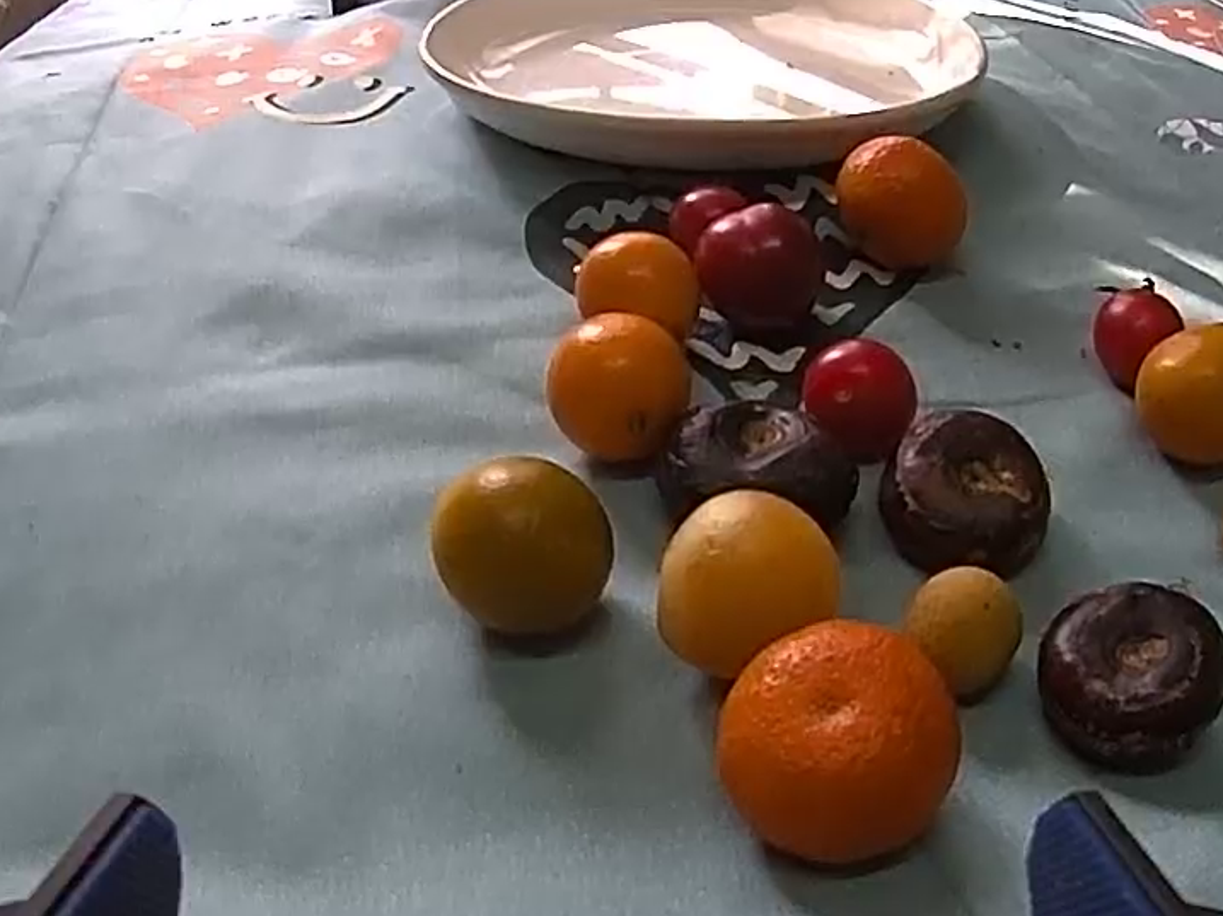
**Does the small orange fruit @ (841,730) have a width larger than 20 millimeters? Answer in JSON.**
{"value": true}

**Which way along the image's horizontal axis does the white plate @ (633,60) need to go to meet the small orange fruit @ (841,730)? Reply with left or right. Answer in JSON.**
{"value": "right"}

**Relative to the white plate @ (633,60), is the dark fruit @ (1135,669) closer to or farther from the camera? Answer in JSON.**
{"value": "closer"}

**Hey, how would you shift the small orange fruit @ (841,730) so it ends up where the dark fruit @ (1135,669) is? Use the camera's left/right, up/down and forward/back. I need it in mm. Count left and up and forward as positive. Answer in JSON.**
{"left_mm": -68, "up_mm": 5, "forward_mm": 20}

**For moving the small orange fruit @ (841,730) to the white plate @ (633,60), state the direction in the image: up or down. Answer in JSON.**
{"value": "up"}

